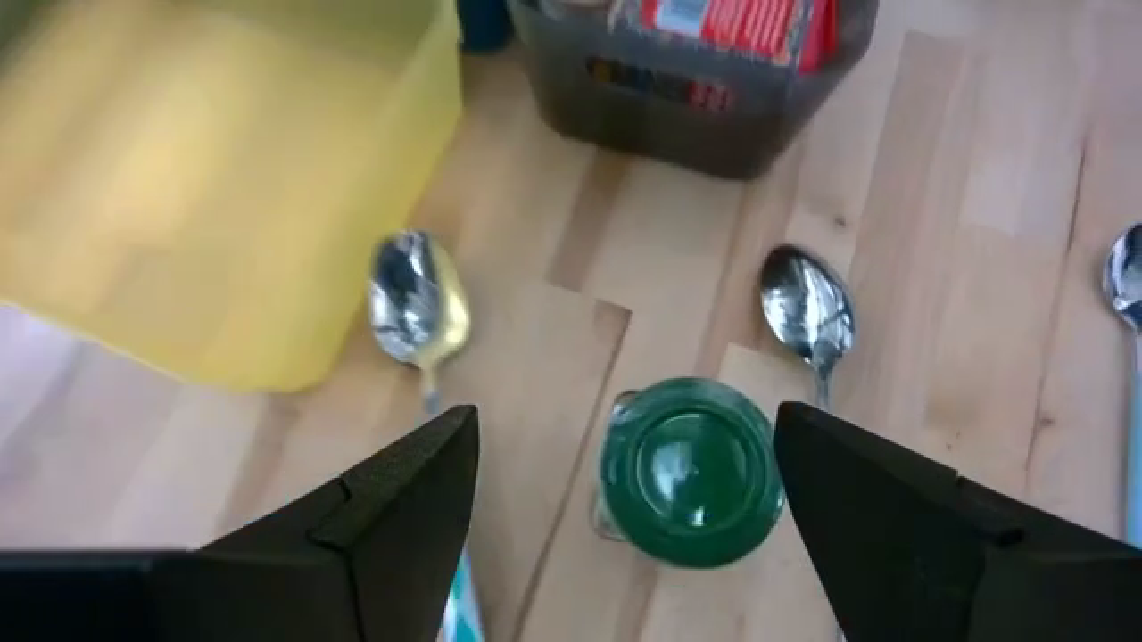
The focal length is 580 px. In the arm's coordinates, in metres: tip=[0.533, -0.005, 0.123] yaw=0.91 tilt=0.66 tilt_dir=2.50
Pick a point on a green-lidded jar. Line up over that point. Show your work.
Green-lidded jar: at (691, 498)
Where the gripper would land: (621, 443)
Error right in the image ≈ 0.016 m
Error up in the image ≈ -0.012 m
Image right, in the arm's axes = (cos(yaw), sin(yaw)) = (cos(0.91), sin(0.91)) = (0.614, 0.790)
Image up, in the arm's axes = (-sin(yaw), cos(yaw)) = (-0.790, 0.614)
Move = error right × image right + error up × image up = 0.016 × (0.614, 0.790) + (-0.012) × (-0.790, 0.614) = (0.019, 0.005) m
Goal = tip + move = (0.533, -0.005) + (0.019, 0.005) = (0.552, 0.000) m
Length of the move = √(0.019² + 0.005²) = 0.01965 m
Lined up to begin with (within 0.02 m)? 0.01965 < 0.02, so yes
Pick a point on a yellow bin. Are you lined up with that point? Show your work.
Yellow bin: at (227, 127)
Where the gripper would land: (621, 443)
Error right in the image ≈ -0.187 m
Error up in the image ≈ 0.167 m
Image right, in the arm's axes = (cos(yaw), sin(yaw)) = (cos(0.91), sin(0.91)) = (0.614, 0.790)
Image up, in the arm's axes = (-sin(yaw), cos(yaw)) = (-0.790, 0.614)
Move = error right × image right + error up × image up = -0.187 × (0.614, 0.790) + 0.167 × (-0.790, 0.614) = (-0.247, -0.045) m
Goal = tip + move = (0.533, -0.005) + (-0.247, -0.045) = (0.286, -0.050) m
Length of the move = √((-0.247)² + (-0.045)²) = 0.251 m
Lined up (within 0.02 m)? 0.251 ≥ 0.02, so no
